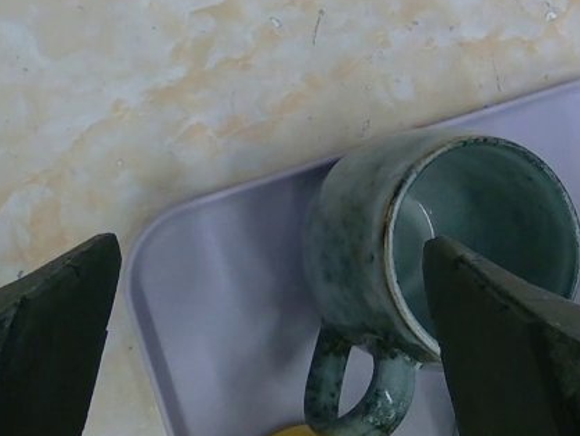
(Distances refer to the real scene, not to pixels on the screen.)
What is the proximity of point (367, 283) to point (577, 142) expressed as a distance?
194 mm

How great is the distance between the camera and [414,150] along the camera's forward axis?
0.614 ft

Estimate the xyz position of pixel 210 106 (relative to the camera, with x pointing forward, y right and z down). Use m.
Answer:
(0.251, -0.038, -0.053)

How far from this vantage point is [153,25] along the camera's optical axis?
245mm

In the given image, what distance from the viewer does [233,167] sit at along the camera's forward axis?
0.833 ft

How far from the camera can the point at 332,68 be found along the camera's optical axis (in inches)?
10.63

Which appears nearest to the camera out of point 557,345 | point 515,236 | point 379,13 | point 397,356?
point 557,345

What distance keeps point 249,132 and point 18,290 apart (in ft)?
0.546

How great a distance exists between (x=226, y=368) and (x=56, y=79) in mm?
149

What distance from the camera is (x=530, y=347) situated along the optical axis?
9.1 cm

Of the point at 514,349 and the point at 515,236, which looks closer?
the point at 514,349

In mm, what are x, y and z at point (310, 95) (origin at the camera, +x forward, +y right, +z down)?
(266, 10, -61)

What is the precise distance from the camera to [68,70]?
233 mm

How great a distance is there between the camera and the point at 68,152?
232mm

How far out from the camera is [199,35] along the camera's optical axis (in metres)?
0.251

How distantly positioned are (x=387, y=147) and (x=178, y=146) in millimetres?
99

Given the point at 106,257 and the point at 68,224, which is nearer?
the point at 106,257

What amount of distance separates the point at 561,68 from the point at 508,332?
26.4cm

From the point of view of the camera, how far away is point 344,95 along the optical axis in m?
0.272

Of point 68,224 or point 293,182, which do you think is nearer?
point 68,224

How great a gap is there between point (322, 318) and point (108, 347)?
0.305 ft

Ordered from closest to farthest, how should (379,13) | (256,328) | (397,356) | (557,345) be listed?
(557,345) < (397,356) < (256,328) < (379,13)

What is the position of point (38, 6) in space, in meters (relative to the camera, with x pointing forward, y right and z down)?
(0.230, -0.112, -0.094)
